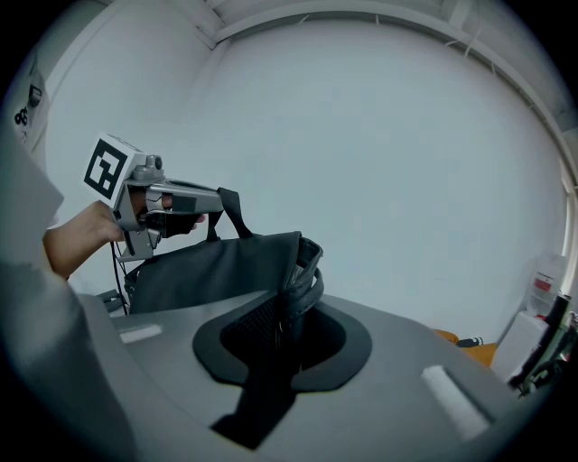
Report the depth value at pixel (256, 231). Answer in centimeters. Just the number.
64.4
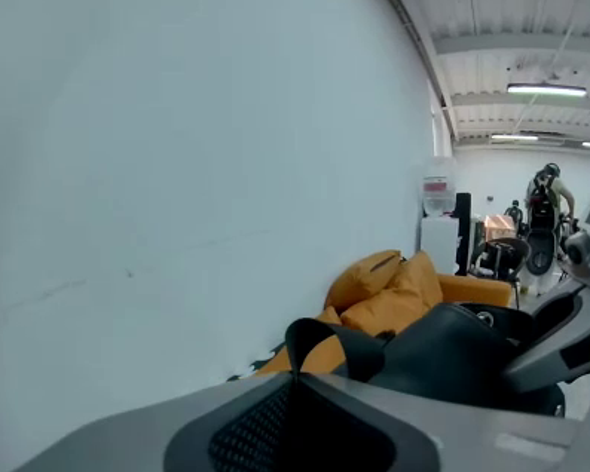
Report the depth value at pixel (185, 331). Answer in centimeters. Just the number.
37.3
